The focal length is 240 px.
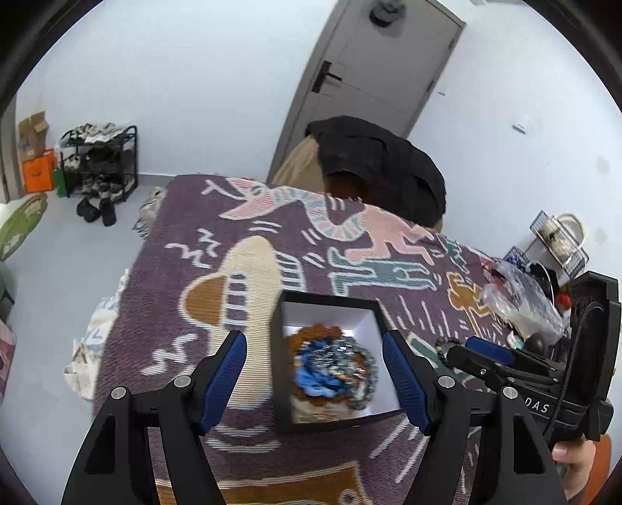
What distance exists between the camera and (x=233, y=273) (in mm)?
272

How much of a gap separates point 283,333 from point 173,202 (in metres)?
0.27

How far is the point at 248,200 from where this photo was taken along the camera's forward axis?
375 mm

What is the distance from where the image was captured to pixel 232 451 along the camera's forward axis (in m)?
0.14

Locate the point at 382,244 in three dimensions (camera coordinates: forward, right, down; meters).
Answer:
(0.439, 0.132, -0.049)

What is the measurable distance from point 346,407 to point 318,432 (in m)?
0.04

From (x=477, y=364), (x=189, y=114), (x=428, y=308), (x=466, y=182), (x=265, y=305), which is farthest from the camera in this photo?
(x=189, y=114)

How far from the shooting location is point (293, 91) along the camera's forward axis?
3.918 ft

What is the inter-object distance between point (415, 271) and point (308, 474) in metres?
0.38

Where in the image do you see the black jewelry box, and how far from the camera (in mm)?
(331,361), 205 mm

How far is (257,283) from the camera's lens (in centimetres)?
27.5

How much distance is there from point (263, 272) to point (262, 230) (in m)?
0.08

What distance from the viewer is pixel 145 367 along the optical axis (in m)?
0.16

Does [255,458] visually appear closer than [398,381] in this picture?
No

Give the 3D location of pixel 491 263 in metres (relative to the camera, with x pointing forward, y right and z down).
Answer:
(0.613, 0.575, -0.021)

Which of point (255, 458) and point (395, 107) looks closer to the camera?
point (255, 458)

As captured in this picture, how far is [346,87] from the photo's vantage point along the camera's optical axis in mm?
1212

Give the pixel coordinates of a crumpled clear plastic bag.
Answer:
[521, 295]

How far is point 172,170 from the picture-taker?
140.8 cm
